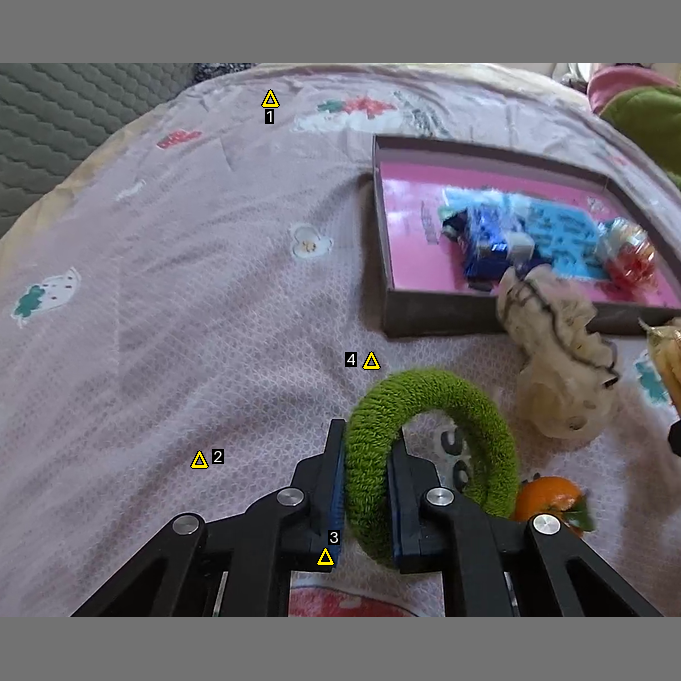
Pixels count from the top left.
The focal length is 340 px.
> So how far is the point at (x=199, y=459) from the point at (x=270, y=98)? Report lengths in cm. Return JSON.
{"result_cm": 56.2}
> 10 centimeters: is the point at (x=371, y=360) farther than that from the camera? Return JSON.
{"result": true}
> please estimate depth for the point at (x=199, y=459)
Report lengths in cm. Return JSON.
{"result_cm": 14.1}
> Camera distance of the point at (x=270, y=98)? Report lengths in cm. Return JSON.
{"result_cm": 46.3}
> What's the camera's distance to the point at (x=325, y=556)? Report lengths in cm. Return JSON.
{"result_cm": 6.3}
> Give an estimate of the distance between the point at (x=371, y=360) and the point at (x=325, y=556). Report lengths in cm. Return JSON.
{"result_cm": 12.1}
